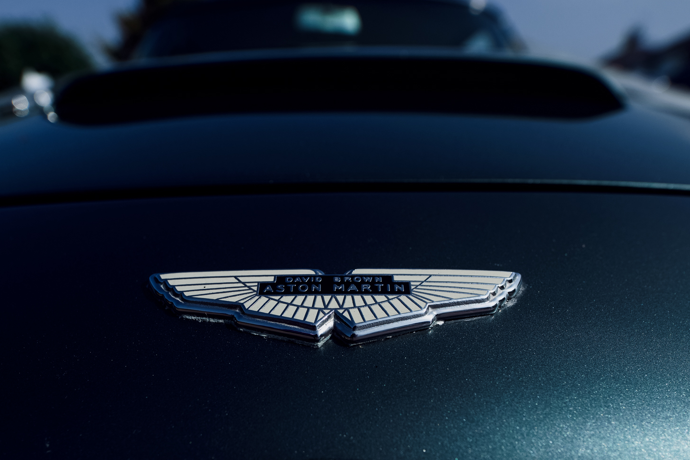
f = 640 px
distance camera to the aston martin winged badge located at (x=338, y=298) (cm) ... 22.3
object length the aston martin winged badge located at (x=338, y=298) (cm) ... 12.5
